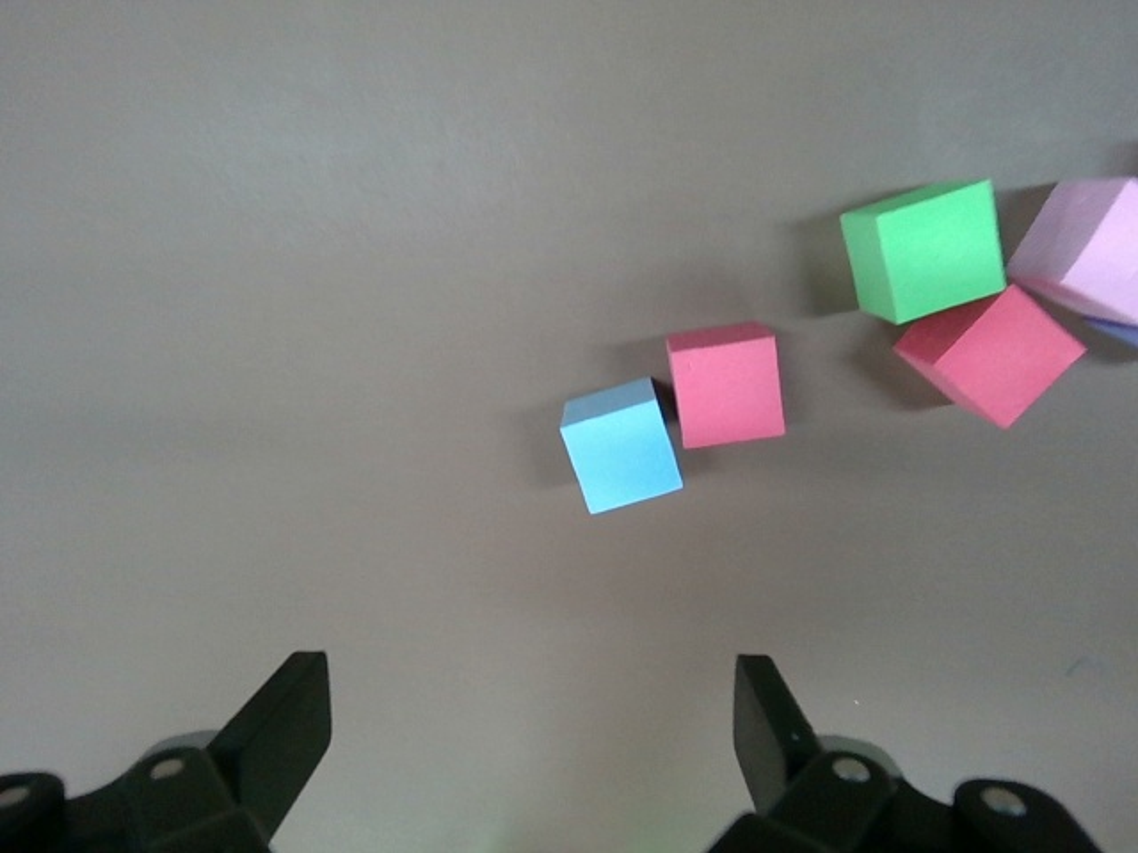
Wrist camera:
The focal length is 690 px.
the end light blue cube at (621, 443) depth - 41.6 cm
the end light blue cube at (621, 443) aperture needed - 6.1 cm
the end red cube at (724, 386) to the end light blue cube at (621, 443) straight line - 7.0 cm
